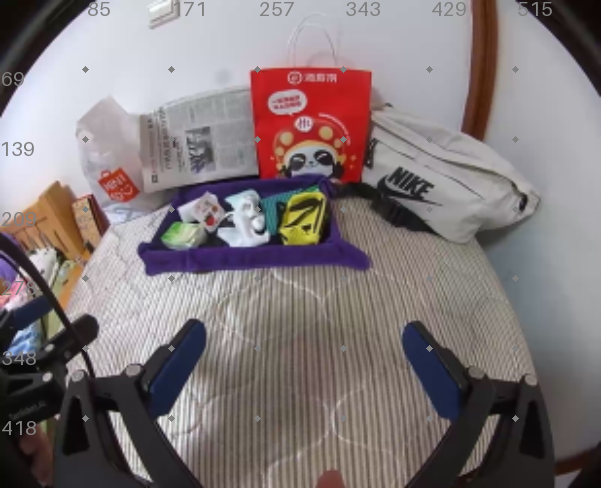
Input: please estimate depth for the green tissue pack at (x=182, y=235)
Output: 36.9 cm
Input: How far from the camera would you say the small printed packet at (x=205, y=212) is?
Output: 39.7 cm
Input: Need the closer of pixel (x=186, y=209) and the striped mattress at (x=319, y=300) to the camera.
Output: the striped mattress at (x=319, y=300)
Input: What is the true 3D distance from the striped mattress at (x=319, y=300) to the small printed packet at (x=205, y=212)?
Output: 26.3 cm
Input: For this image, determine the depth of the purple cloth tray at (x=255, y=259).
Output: 34.6 cm
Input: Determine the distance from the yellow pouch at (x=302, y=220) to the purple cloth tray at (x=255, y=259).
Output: 9.7 cm
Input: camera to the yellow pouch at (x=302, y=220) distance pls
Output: 36.6 cm
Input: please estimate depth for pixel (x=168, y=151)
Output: 40.8 cm
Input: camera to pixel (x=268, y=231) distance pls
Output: 37.5 cm
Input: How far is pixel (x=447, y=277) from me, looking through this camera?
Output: 33.8 cm
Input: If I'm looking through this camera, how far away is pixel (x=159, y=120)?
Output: 36.5 cm
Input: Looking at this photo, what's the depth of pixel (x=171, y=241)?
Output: 36.4 cm
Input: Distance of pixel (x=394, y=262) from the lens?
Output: 36.3 cm
